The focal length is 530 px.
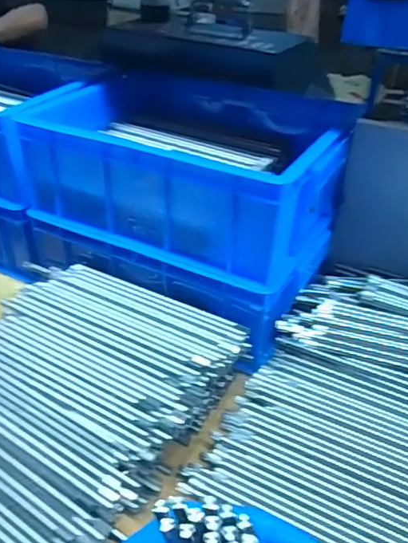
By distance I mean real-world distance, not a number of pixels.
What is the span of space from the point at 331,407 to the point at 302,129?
1.172ft

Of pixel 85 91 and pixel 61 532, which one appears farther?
pixel 85 91

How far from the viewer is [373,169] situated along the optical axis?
793 mm

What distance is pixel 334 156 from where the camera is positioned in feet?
1.882

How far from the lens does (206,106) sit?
737mm

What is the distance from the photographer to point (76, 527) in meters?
0.430

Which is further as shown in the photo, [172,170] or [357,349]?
[357,349]

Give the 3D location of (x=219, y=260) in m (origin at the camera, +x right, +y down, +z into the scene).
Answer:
(0.015, -0.011, 0.552)

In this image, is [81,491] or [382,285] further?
[382,285]

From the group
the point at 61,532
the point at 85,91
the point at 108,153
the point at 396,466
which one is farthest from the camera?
the point at 85,91

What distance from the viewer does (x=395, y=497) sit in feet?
1.558

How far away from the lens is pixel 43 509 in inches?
17.50

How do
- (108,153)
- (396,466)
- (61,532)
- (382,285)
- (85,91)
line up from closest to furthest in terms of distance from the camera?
1. (61,532)
2. (396,466)
3. (108,153)
4. (382,285)
5. (85,91)

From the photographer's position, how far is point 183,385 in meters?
0.502

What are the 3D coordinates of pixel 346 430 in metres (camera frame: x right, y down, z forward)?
(0.141, 0.159, 0.529)

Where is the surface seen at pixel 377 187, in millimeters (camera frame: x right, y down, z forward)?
(256, -124, 801)

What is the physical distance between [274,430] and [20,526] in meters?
0.250

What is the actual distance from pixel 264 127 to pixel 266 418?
388mm

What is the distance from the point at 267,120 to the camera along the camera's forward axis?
711mm

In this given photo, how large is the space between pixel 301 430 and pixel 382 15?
201.6 cm

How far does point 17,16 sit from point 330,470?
1583 millimetres

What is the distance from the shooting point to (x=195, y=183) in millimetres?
528

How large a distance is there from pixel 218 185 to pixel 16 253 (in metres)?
0.356
